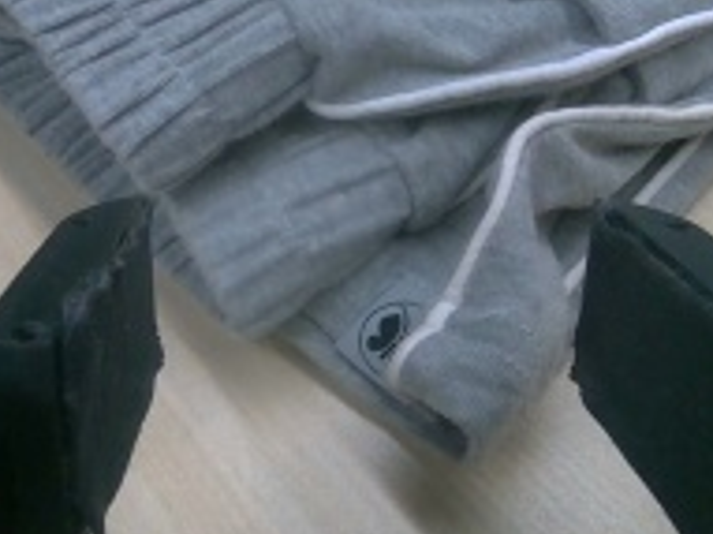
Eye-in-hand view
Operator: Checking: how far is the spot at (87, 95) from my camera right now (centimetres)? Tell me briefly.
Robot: The camera is 14.5 centimeters from the spot at (87, 95).
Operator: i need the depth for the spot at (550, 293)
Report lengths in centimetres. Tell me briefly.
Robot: Roughly 14.1 centimeters from the viewpoint.
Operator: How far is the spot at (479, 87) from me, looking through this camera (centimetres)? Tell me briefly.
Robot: It's roughly 15.2 centimeters from the lens.
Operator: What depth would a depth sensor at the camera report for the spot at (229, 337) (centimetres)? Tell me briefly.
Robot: I'd say 17.3 centimeters.
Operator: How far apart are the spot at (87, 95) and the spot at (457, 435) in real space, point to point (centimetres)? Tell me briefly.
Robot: ~9.2 centimeters
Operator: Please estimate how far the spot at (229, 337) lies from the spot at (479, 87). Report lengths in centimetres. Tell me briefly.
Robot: About 7.3 centimeters, straight-line.
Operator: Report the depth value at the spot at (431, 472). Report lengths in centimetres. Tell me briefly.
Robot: About 15.5 centimeters from the camera.
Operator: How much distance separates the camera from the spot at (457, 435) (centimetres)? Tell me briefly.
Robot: It's about 15.0 centimeters away.
